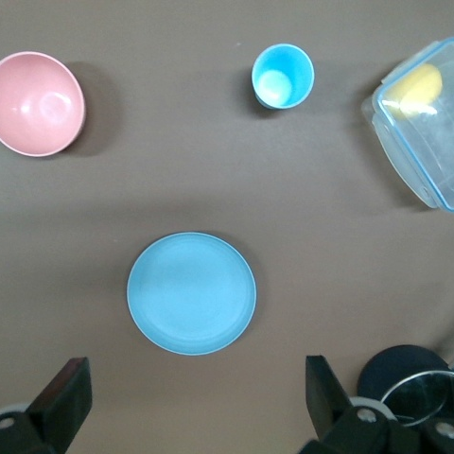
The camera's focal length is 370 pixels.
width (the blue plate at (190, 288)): 203 millimetres
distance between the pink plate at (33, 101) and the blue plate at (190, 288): 362 millimetres
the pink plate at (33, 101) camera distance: 523 millimetres
